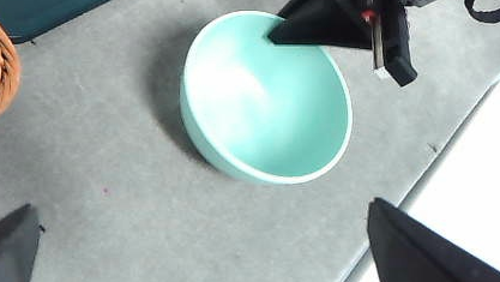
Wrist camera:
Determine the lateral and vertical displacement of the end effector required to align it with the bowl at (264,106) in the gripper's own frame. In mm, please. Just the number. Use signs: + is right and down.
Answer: [44, 89]
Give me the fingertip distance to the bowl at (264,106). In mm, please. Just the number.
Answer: 296
